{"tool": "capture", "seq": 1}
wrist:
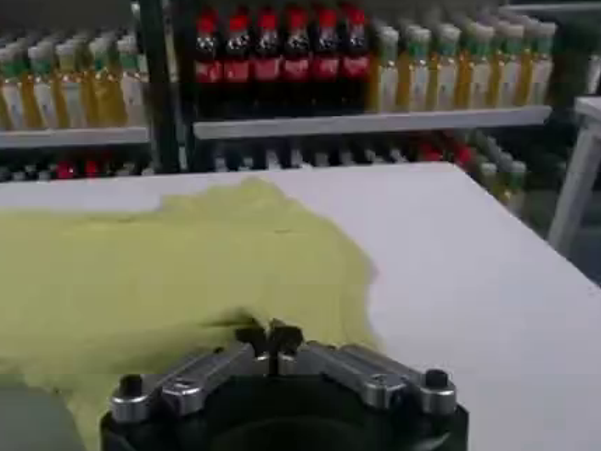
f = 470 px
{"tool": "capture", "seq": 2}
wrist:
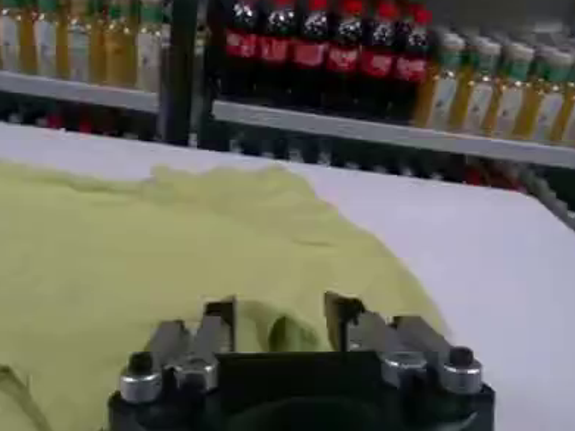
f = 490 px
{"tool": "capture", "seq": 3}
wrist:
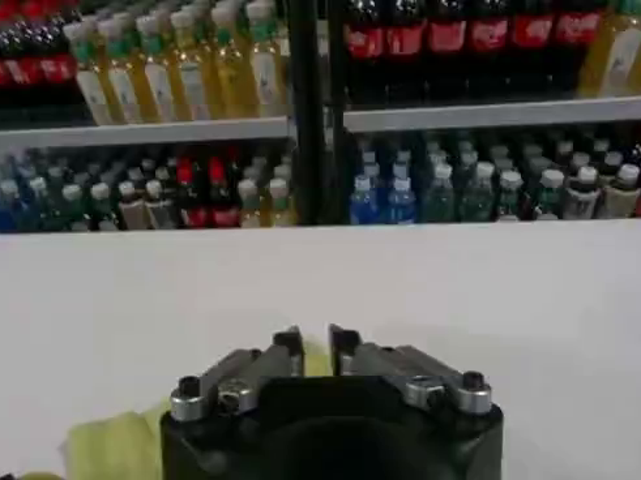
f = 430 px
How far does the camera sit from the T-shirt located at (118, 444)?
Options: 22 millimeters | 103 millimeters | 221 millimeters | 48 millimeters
221 millimeters
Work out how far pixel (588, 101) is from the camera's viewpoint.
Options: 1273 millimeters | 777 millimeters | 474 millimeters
777 millimeters
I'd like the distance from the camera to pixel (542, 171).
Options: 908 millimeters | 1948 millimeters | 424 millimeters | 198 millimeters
908 millimeters
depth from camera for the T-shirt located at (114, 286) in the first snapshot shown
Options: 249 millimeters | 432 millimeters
432 millimeters
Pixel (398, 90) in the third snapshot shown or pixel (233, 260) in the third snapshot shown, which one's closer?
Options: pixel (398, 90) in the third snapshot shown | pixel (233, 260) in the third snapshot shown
pixel (233, 260) in the third snapshot shown
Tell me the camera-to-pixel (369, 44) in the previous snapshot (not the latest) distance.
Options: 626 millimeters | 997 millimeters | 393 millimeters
997 millimeters
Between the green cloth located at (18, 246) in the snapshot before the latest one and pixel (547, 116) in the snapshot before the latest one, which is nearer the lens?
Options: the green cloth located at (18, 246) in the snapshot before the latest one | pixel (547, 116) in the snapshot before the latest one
the green cloth located at (18, 246) in the snapshot before the latest one
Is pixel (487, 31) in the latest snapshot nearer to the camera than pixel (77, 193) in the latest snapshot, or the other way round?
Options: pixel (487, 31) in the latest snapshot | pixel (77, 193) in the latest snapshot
pixel (487, 31) in the latest snapshot
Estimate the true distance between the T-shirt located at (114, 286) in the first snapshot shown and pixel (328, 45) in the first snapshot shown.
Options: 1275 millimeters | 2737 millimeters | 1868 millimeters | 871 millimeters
871 millimeters
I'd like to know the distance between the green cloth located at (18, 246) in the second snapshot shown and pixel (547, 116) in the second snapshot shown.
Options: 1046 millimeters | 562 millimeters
1046 millimeters
